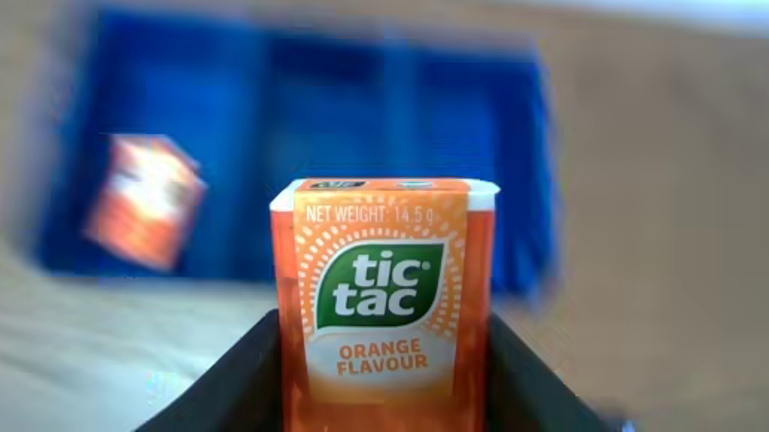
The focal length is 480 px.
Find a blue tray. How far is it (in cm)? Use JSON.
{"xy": [286, 105], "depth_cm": 34.2}
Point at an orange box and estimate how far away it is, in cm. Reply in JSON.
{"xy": [382, 240], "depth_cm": 7.3}
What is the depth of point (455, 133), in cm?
35.7
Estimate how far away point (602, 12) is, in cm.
41.0
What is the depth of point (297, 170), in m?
0.327
